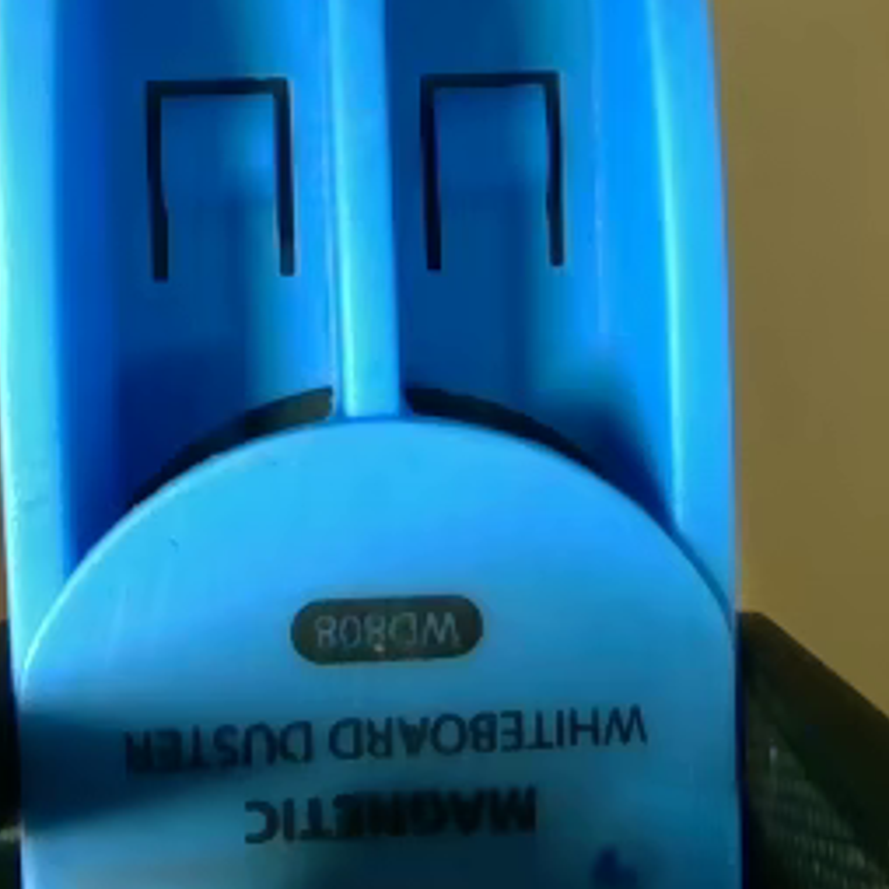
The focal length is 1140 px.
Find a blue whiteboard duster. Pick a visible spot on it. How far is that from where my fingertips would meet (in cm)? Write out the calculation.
Where the fingertips would meet: pixel (400, 702), depth ≈ 9.5 cm
Blue whiteboard duster: pixel (362, 180), depth ≈ 8.0 cm
Forward = object depth - fingertip depth = 8.0 - 9.5 = -1.5 cm
Right of the fingertips ≈ -0.3 cm
Down from the fingertips ≈ -4.2 cm
Total distance = √(forward² + right² + down²) = √((-1.5)² + (-0.3)² + (-4.2)²) = 4.5 cm
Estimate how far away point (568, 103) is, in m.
0.091
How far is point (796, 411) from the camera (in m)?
0.285
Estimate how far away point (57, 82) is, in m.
0.082
